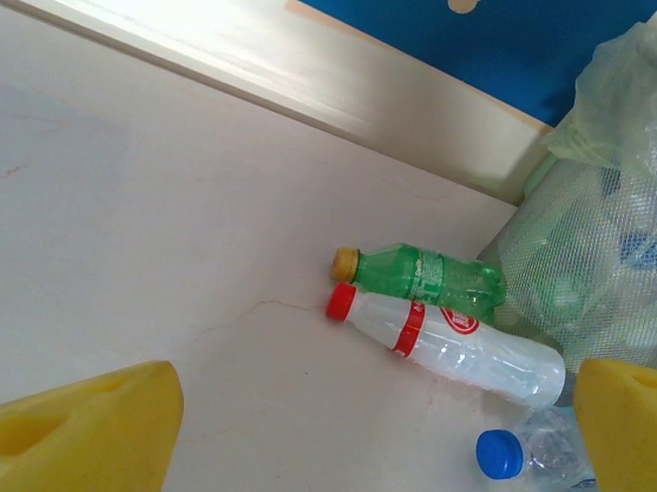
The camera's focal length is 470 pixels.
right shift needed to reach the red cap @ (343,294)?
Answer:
No.
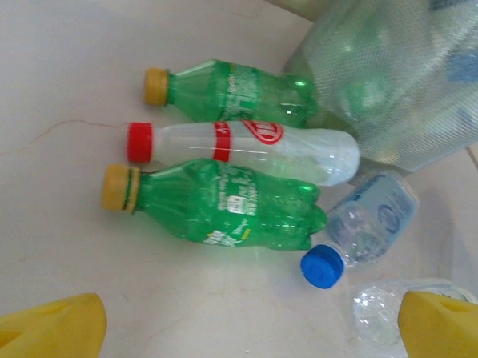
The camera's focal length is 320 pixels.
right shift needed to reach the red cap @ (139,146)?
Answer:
No.
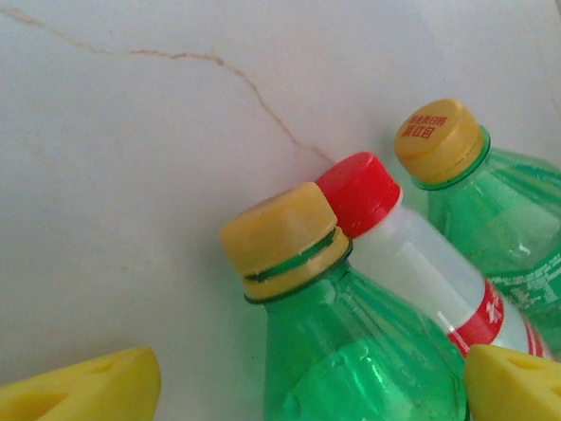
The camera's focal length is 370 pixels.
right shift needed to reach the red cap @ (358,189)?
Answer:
Yes.
